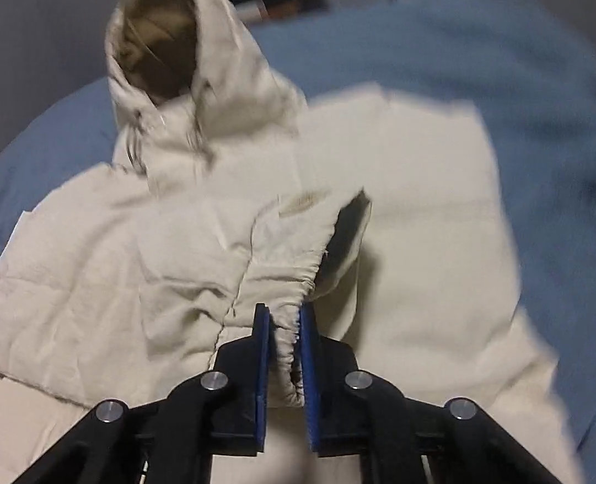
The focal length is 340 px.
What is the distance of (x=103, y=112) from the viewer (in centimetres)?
62.8

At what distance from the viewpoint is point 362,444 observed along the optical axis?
0.213ft

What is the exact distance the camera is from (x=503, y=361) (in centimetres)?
14.2

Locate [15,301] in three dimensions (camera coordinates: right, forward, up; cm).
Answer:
(-31.4, 28.0, -7.0)

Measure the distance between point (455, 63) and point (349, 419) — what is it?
0.415 m

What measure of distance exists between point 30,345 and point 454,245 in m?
0.368

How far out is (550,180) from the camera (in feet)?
0.690

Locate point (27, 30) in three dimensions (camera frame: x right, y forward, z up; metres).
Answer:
(-1.687, 1.310, 1.324)

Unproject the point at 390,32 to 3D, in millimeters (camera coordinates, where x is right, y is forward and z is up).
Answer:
(156, 475, 346)

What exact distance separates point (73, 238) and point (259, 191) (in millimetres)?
231

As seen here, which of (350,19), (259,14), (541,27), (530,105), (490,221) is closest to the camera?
(490,221)

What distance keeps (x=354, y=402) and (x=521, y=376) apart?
128 mm

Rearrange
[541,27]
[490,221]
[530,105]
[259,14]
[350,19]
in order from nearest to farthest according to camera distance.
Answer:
[490,221], [530,105], [541,27], [350,19], [259,14]

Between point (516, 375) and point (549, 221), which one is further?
point (549, 221)

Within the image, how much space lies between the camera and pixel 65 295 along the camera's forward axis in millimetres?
278

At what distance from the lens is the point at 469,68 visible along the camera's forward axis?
1.059 feet

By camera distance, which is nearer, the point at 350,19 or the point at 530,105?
the point at 530,105

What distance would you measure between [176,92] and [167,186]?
0.202 metres

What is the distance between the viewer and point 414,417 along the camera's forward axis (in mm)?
70

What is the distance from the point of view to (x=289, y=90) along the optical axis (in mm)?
323

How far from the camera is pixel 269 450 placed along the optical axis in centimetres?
15.2

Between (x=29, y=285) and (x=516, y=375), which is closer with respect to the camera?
(x=516, y=375)

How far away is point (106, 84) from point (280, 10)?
0.814 metres
